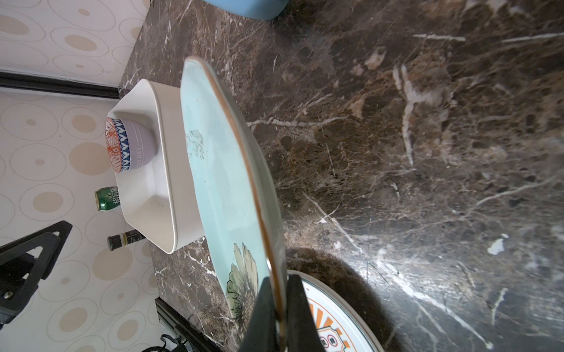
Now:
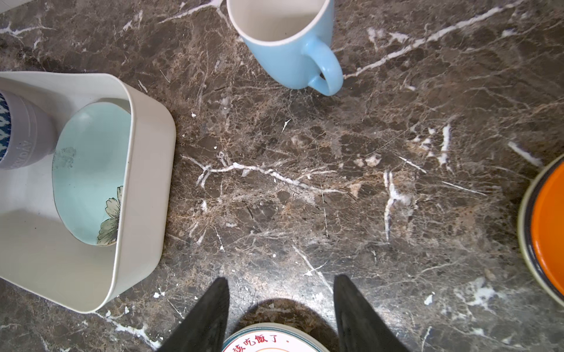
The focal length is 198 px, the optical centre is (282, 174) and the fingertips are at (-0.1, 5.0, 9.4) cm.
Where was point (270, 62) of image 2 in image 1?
out of view
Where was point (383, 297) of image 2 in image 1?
[417, 244]
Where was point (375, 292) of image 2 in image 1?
[404, 238]
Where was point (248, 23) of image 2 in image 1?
out of view
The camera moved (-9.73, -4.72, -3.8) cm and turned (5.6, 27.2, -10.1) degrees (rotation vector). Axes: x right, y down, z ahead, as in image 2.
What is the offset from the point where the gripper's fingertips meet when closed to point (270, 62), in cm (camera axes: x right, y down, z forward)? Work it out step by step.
Match in image 1: out of view, so can't triangulate
Depth by eye ≈ 16.9 cm
Right of the camera ≈ -1.0 cm
Down from the camera ≈ -9.0 cm
Offset = (right, down, depth) − fingertips = (-1.0, -9.0, 16.9) − (-0.1, 5.0, 9.4) = (-0.9, -14.0, 7.5) cm
If I closed now, would that point be between the fingertips? no
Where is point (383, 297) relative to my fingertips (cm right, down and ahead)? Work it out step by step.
Match in image 1: (417, 244)
Lens distortion: small
Without the rotation = (417, 244) rotated by (-5.6, -27.2, 10.1) degrees = (296, 266)
Parallax in x = 296 − 383 = -87 px
Pixels from centre = 296 − 282 = 14 px
Depth = (focal length × move right − pixels from centre × move ahead) / parallax = (198 × (-9.73) − 14 × (-3.8)) / (-87) = (-1926.54 − (-53.2)) / (-87) = -1873.34 / (-87) = 21.5 cm
Right of the camera ≈ 11.0 cm
Down from the camera ≈ 12.5 cm
Offset = (right, down, depth) − fingertips = (11.0, 12.5, 21.5) − (-0.1, 5.0, 9.4) = (11.1, 7.5, 12.1) cm
If I closed now, would that point be between the fingertips? no
